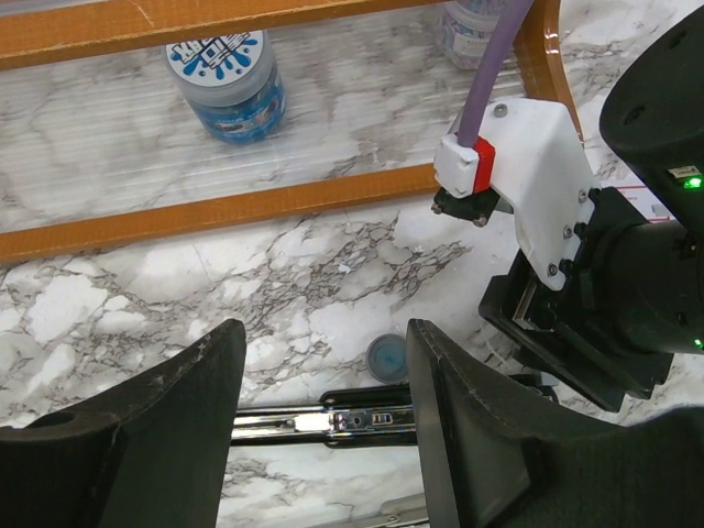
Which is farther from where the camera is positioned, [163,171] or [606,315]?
[163,171]

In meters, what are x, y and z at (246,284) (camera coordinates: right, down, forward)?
(-0.075, 0.015, 0.339)

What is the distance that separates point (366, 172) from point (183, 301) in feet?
0.53

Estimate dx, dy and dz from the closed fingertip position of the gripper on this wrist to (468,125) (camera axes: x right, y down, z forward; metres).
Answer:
(0.053, -0.074, 0.036)

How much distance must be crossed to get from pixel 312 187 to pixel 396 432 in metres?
0.17

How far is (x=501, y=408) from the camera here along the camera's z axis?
0.257 ft

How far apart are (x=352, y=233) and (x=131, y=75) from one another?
0.22 meters

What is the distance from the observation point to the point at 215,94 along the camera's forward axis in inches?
11.17

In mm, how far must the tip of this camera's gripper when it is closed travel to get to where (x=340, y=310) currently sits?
186

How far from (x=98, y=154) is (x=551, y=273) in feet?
1.09

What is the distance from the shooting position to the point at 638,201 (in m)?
0.34

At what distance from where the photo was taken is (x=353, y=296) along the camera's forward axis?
337 millimetres

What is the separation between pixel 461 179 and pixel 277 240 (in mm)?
185

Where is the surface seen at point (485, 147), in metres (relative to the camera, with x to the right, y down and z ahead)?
(0.052, -0.045, 0.187)

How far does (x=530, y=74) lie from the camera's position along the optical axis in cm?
35.6

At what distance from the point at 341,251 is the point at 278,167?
79 mm

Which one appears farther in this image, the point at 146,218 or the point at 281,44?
the point at 281,44

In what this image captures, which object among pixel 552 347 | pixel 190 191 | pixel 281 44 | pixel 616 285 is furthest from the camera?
pixel 281 44

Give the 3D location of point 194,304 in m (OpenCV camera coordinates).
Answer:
(-0.112, 0.028, 0.337)

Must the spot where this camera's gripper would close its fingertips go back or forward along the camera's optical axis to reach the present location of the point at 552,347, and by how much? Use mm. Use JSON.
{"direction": "forward", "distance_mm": 74}

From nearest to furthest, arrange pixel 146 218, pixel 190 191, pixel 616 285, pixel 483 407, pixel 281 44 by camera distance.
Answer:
pixel 483 407 < pixel 616 285 < pixel 146 218 < pixel 190 191 < pixel 281 44

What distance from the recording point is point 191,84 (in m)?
0.28

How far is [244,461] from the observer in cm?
31.4

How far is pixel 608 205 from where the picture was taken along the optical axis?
21.8 centimetres

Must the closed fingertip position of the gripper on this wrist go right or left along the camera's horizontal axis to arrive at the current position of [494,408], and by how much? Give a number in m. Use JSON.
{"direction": "right", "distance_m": 0.031}

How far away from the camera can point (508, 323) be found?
0.21 meters

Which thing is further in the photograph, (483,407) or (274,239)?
(274,239)
